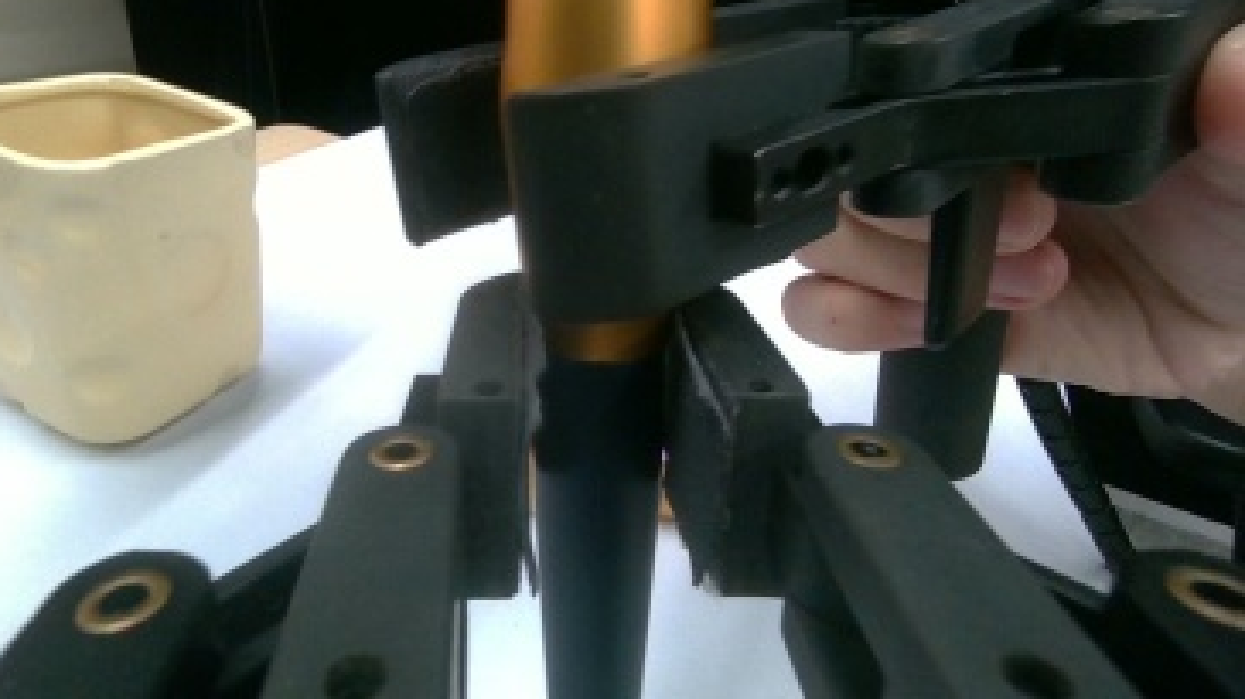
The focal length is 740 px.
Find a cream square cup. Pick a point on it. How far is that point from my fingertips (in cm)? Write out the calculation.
Where the fingertips would meet: pixel (586, 339), depth ≈ 11.4 cm
Cream square cup: pixel (86, 172), depth ≈ 20.8 cm
Ahead = object depth − fingertip depth = 20.8 − 11.4 = 9.4 cm
Right of the fingertips ≈ -13.3 cm
Down from the fingertips ≈ -4.1 cm
Distance = √(ahead² + right² + down²) = √(9.4² + (-13.3)² + (-4.1)²) = 16.8 cm
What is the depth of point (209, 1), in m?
1.25
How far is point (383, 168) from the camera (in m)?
0.53
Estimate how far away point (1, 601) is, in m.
0.21
